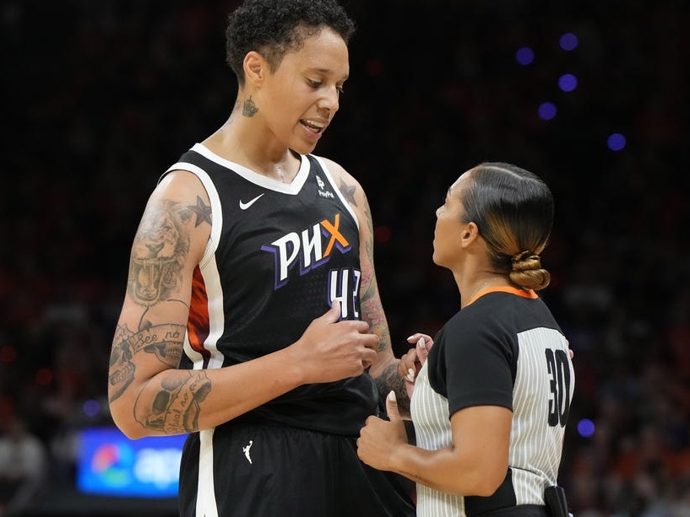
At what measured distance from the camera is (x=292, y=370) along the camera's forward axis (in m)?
5.75

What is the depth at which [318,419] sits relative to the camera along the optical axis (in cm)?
626

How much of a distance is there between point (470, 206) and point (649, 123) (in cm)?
2115

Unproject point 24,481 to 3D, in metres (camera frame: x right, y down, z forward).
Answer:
(-2.65, 1.86, 20.91)

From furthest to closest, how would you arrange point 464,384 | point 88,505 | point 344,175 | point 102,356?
point 102,356 > point 88,505 > point 344,175 > point 464,384

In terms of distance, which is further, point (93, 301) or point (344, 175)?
point (93, 301)

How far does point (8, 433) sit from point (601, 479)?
5.45 m

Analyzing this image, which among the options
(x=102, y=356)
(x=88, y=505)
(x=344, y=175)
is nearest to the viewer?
(x=344, y=175)

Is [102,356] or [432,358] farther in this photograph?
[102,356]

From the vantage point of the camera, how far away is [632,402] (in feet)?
69.7

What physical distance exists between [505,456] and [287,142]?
4.18ft

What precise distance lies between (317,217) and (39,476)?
14881mm

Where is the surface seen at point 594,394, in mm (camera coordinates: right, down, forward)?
(2152, 1171, 21725)

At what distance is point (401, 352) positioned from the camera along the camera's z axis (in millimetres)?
24813

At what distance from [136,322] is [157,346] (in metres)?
0.08

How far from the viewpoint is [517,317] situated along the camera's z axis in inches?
221

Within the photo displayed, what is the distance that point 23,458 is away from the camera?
69.6ft

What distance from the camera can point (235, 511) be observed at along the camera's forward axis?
6.07 metres

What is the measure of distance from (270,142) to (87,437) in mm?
14090

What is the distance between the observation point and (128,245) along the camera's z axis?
28.1 m

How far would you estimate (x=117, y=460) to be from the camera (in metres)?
20.3

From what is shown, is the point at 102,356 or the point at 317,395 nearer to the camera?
the point at 317,395

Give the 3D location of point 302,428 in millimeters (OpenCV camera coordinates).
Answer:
(-104, 421, 6225)
